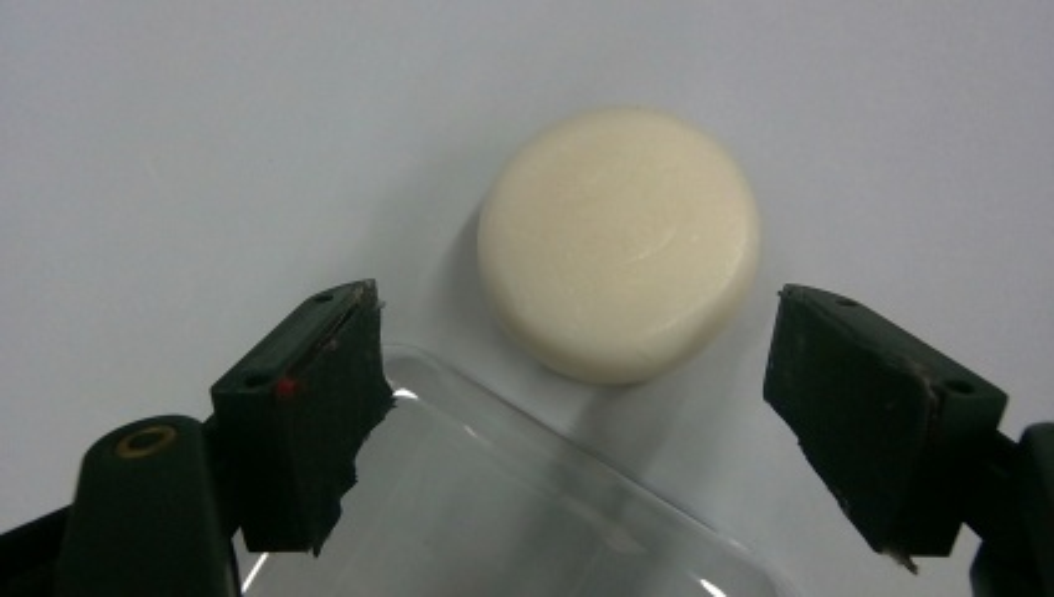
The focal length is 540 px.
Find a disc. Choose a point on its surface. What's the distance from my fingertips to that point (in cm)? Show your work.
Where the fingertips would meet: pixel (573, 334), depth ≈ 11.4 cm
Disc: pixel (620, 242), depth ≈ 12.2 cm
Ahead = object depth − fingertip depth = 12.2 − 11.4 = 0.8 cm
Right of the fingertips ≈ 1.1 cm
Down from the fingertips ≈ -2.0 cm
Straight-line distance = √(ahead² + right² + down²) = √(0.8² + 1.1² + (-2.0)²) = 2.4 cm
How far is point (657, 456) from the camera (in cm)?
14.3
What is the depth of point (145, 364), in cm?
16.6
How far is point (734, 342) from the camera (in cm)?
14.8
